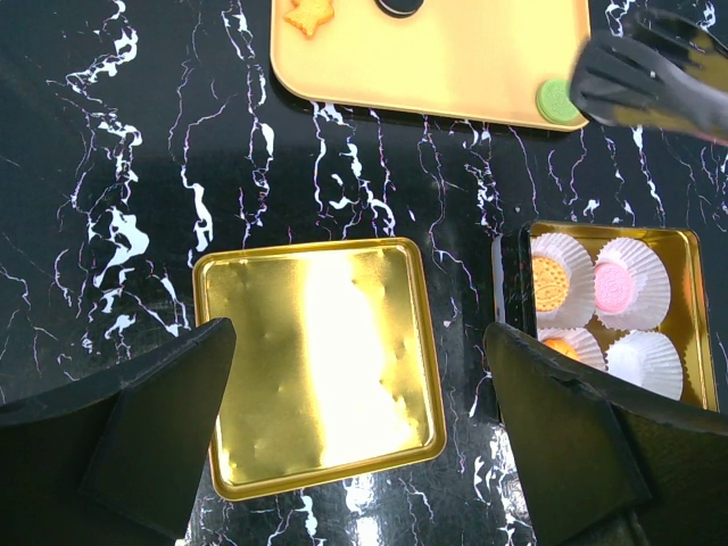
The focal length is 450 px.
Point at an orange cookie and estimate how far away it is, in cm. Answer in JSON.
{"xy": [549, 275], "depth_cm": 38.1}
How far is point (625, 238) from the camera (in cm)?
38.8
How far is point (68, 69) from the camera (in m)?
0.325
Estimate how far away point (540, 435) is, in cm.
10.5
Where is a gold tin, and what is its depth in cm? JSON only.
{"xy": [332, 398], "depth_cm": 33.9}
